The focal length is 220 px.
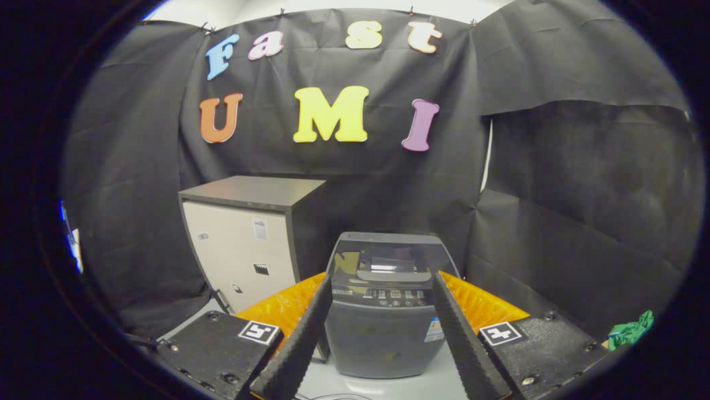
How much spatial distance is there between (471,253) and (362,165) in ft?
2.259

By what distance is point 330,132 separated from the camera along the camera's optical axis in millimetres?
830

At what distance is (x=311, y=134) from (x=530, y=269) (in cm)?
105.8

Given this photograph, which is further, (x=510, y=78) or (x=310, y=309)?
(x=510, y=78)

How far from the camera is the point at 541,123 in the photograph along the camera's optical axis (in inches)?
19.54

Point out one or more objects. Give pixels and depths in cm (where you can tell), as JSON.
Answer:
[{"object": "grey cabinet", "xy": [246, 243], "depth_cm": 43.6}, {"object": "dark grey top-loading washing machine", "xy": [384, 308]}]

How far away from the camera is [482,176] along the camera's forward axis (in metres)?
0.821

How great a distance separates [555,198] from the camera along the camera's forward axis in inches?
19.09

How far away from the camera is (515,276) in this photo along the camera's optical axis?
0.637 m

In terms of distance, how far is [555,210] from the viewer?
486mm

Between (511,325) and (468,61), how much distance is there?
3.653ft

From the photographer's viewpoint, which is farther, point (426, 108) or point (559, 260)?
point (426, 108)

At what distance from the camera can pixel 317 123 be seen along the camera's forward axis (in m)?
0.824

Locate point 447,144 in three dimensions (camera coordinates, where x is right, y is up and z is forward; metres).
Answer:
(0.379, 0.265, 0.815)

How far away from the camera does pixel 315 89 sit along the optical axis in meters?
0.789

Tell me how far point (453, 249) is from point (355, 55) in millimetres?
1103

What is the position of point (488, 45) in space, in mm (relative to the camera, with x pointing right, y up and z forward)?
(586, 838, 605)

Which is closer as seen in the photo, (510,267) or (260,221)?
(260,221)
